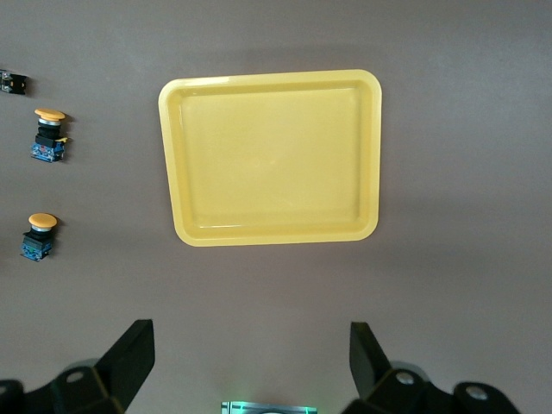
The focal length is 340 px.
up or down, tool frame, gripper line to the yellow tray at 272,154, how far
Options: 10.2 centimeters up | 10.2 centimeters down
10.2 centimeters up
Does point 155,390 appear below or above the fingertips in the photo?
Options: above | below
below
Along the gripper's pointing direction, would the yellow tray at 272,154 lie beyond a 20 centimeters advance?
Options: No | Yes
Yes
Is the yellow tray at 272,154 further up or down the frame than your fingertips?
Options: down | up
up
